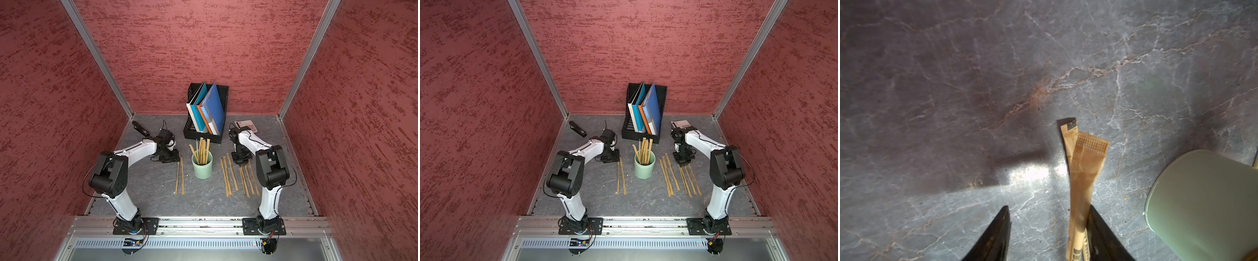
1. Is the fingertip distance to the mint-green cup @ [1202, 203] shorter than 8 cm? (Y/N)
N
